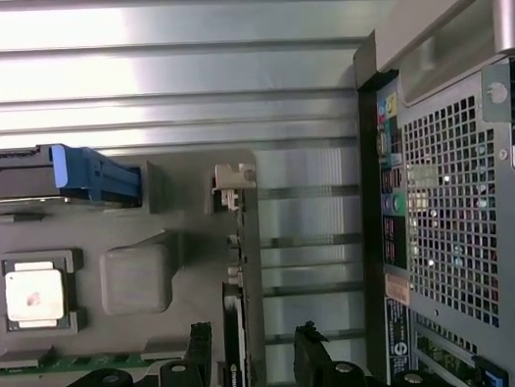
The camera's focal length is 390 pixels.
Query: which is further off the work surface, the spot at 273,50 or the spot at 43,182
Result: spot at 43,182
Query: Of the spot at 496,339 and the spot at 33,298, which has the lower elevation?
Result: spot at 33,298
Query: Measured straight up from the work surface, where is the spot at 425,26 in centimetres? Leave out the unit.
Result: 11.6
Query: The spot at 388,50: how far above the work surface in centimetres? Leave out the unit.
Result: 7.1
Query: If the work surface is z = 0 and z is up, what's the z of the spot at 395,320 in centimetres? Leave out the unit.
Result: 1.6
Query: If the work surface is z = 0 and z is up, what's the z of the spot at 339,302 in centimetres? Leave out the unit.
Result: 0.0
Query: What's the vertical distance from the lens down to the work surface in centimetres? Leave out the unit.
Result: 31.3
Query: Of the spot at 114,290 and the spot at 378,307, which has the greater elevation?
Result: spot at 114,290
